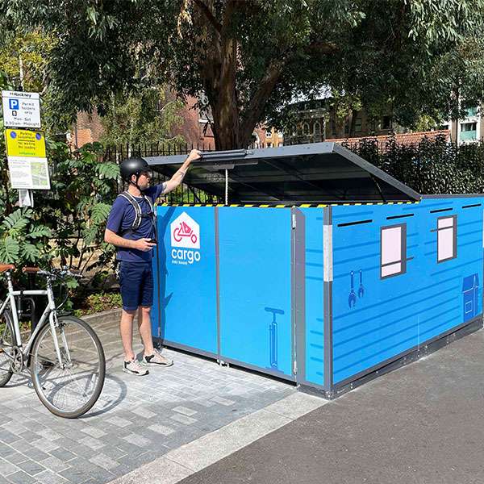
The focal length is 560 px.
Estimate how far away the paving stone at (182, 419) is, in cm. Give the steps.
Edge pixels: (171, 416), (195, 422)
True size ~ 17.8 cm
Apparent size = sqrt((195 - 171)**2 + (422 - 416)**2) = 25 px
Depth = focal length * true size / apparent size = 560 * 17.8 / 25 = 398.7 cm
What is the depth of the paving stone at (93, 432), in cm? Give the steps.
Edge pixels: (83, 428), (103, 436)
True size ~ 15.0 cm
Apparent size = sqrt((103 - 83)**2 + (436 - 428)**2) = 22 px
Depth = focal length * true size / apparent size = 560 * 15.0 / 22 = 381.8 cm
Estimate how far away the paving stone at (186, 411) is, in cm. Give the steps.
Edge pixels: (174, 407), (195, 414)
True size ~ 16.0 cm
Apparent size = sqrt((195 - 174)**2 + (414 - 407)**2) = 22 px
Depth = focal length * true size / apparent size = 560 * 16.0 / 22 = 407.3 cm
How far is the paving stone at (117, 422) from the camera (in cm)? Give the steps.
Edge pixels: (106, 420), (132, 422)
True size ~ 18.7 cm
Apparent size = sqrt((132 - 106)**2 + (422 - 420)**2) = 26 px
Depth = focal length * true size / apparent size = 560 * 18.7 / 26 = 402.8 cm
